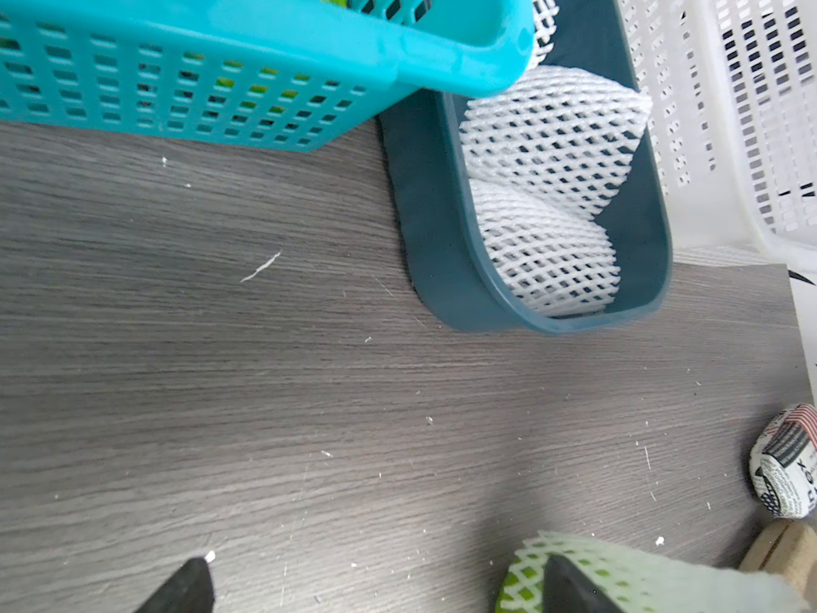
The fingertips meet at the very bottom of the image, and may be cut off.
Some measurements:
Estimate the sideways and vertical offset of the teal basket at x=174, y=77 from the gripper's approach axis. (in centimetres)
5.9 to the left, 10.2 up

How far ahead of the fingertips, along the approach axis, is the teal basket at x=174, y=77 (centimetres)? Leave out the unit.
8.2

